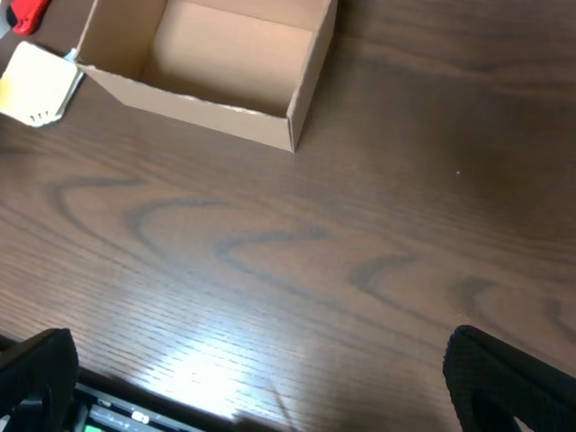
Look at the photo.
Pixel (541, 196) appears at a camera distance of 37.5 cm.
The distance between the camera and pixel (184, 195) comes out to 39.2 cm.
The depth of pixel (3, 46) is 42.1 cm.
Along the camera's viewing axis, pixel (17, 203) is 40.1 cm out.
